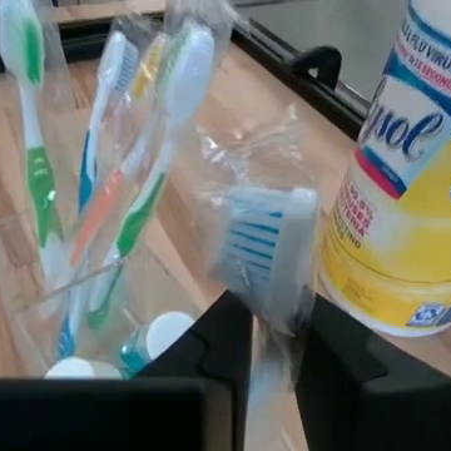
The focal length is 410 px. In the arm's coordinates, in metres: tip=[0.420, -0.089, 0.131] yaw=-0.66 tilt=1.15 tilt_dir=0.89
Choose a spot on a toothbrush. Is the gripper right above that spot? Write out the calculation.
Toothbrush: at (119, 58)
Where the gripper would land: below the image
Gap right in the image ≈ -0.068 m
Gap up in the image ≈ 0.146 m
Image right, in the arm's axes = (cos(yaw), sin(yaw)) = (cos(-0.66), sin(-0.66)) = (0.790, -0.613)
Image up, in the arm's axes = (-sin(yaw), cos(yaw)) = (0.613, 0.790)
Move = gap right · image right + gap up · image up = -0.068 · (0.790, -0.613) + 0.146 · (0.613, 0.790) = (0.036, 0.157) m
New position = tip + move = (0.420, -0.089) + (0.036, 0.157) = (0.456, 0.068) m
Distance to move = √(0.036² + 0.157²) = 0.161 m
Lined up (within 0.02 m)? 0.161 ≥ 0.02, so no
